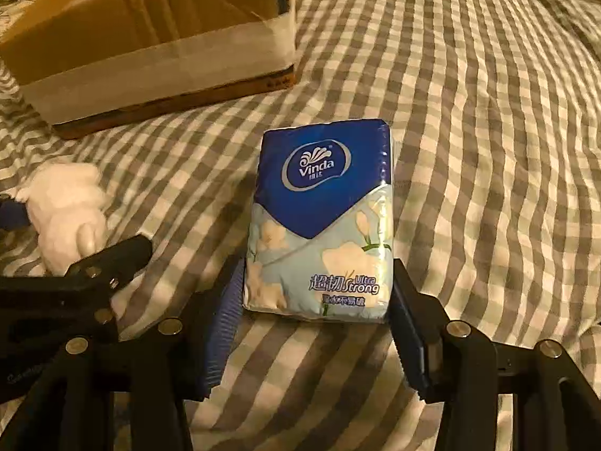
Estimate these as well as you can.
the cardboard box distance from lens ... 17.2 cm
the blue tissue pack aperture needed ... 4.9 cm
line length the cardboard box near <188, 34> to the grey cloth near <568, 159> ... 25.9 cm
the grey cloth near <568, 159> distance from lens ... 17.6 cm
